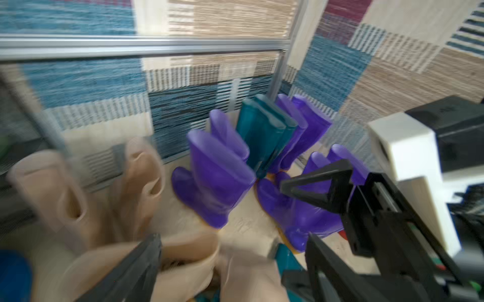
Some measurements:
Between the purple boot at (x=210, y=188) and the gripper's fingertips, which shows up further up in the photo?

The purple boot at (x=210, y=188)

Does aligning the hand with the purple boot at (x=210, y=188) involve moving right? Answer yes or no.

No

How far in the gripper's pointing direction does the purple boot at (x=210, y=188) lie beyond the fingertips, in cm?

24.1cm

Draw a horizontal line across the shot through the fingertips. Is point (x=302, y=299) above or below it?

Below

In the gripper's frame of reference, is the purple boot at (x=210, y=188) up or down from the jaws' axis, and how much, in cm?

Down: 16.4cm

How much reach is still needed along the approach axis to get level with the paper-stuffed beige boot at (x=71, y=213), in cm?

10.7cm

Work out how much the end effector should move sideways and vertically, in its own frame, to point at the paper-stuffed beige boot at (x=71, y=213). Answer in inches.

Left: 8.8in, then down: 3.7in

